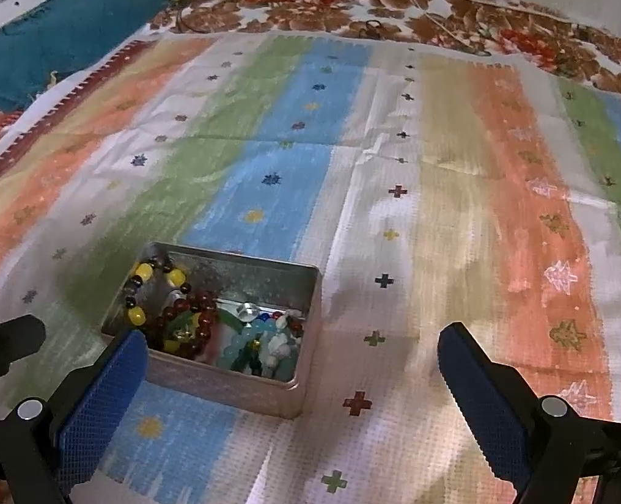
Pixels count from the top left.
What is the depth value of the teal pillow at pixel (55,39)? Tell me briefly.
Answer:
Approximately 62.5 centimetres.
Distance of the striped cloth at pixel (422,198) from camera < 53 centimetres?
Answer:
Yes
ok so the silver metal box at pixel (227,384) and the spot at (398,40), which one is further away from the camera in this shot
Answer in a sentence.
Answer:
The spot at (398,40) sits farther back.
